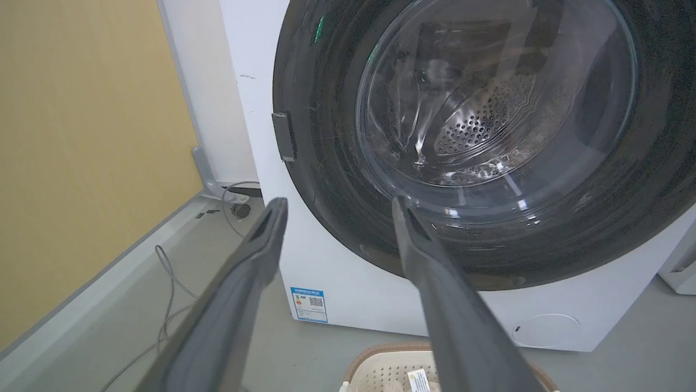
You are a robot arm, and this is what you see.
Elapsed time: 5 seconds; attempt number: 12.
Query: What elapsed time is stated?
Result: The stated elapsed time is 5 seconds.
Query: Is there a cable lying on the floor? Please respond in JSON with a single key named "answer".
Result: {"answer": "yes"}
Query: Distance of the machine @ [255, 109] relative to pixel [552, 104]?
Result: 0.379 metres
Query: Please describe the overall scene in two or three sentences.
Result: A white front-loading washing machine with a dark round door stands on a grey floor, with its metal drum visible through the glass. To its left are a yellowish panel and a cable lying on the floor, and a cream basket is partly visible at the bottom of the view. Two dark gripper fingers extend into the foreground.
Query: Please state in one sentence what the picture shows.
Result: The picture shows two gripper fingers in front of a white front-loading washing machine, with part of a light-coloured basket below it.
